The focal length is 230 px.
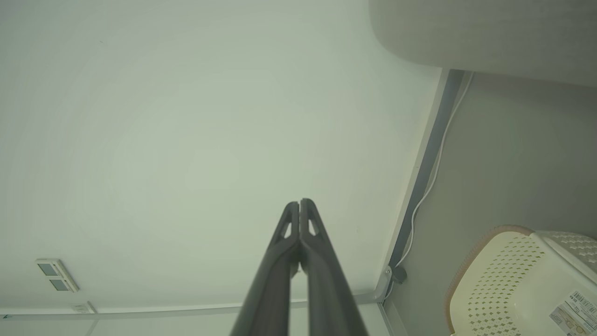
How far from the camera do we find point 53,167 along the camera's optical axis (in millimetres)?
631

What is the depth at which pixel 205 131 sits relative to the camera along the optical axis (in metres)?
0.630

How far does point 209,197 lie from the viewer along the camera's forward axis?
723 millimetres

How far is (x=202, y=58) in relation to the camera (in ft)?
1.801

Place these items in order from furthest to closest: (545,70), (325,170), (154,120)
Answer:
(325,170)
(154,120)
(545,70)

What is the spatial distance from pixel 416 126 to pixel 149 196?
2.793 feet

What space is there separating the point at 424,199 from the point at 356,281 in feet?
1.477

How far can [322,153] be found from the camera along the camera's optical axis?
697 millimetres

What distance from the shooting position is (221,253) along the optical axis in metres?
0.832

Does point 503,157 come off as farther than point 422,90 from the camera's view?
No

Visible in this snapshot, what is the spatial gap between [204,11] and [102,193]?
0.592 metres

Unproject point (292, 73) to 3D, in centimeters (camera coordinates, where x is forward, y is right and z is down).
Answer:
(58.7, -0.9, -29.4)

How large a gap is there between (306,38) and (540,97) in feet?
1.687

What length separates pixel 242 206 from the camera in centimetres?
75.2

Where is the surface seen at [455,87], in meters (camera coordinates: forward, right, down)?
(0.638, 0.459, -0.287)

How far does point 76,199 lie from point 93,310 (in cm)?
53.9

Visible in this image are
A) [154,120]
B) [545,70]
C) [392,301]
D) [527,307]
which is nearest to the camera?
[545,70]

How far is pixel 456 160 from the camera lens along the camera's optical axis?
0.652 meters

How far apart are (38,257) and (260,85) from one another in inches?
38.64

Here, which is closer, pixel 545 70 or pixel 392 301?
pixel 545 70

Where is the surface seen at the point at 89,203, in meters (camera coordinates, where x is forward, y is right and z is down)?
(0.693, -0.639, 0.052)

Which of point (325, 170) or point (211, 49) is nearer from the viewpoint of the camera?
point (211, 49)

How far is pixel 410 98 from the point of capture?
2.143ft
